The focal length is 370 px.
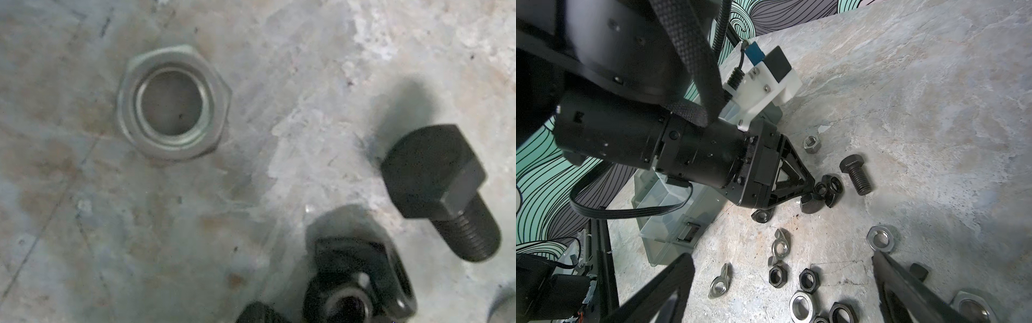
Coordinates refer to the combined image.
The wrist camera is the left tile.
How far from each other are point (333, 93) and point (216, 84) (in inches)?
1.32

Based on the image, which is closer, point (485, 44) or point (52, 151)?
point (52, 151)

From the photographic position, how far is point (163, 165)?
0.312ft

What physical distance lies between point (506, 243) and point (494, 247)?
0.027 metres

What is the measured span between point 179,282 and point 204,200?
22 millimetres

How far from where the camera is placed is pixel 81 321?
0.098 m

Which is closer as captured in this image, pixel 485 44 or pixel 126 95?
pixel 126 95

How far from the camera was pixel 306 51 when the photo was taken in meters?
0.098

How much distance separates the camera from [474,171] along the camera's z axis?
9.1 centimetres

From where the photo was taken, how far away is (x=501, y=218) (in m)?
0.126

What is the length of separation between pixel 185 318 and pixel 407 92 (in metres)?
0.088

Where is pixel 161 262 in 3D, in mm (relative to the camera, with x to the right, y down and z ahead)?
(-25, 24, 100)

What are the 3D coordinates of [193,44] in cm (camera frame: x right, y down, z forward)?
(-1.6, -2.7, 9.1)

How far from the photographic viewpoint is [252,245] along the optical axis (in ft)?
0.346

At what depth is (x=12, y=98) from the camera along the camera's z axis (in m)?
0.084

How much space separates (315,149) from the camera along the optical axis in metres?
0.104

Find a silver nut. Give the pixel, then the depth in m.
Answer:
(173, 106), 0.091 m

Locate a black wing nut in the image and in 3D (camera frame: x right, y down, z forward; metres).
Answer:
[366,289], at (0.031, 0.034, 0.107)
